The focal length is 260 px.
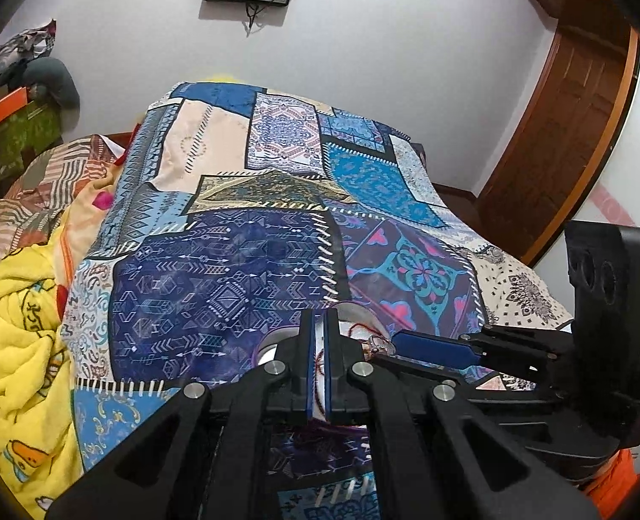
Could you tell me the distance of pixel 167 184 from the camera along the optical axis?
1.055 ft

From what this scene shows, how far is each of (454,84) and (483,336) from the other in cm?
176.2

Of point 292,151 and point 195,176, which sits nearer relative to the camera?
point 195,176

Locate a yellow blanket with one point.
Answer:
[20, 330]

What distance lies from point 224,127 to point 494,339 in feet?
1.85

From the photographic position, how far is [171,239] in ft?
0.69

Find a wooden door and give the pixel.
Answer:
(563,118)

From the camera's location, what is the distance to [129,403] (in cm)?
13.8

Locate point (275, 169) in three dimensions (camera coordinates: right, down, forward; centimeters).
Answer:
(-7.8, -16.0, 43.8)

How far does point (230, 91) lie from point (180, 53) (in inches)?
30.38

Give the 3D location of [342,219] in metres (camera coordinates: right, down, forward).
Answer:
(0.025, -0.045, 0.285)

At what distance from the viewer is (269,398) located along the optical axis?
0.231 ft

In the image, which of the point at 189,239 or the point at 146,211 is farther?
the point at 146,211

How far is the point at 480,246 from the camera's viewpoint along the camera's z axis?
41.4cm

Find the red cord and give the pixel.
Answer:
[319,370]

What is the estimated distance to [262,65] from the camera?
100.0cm

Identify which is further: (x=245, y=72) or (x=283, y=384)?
(x=245, y=72)

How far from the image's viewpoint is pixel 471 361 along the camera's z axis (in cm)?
12.8

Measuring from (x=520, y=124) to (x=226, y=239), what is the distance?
230.0 cm

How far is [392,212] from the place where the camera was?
0.47 meters
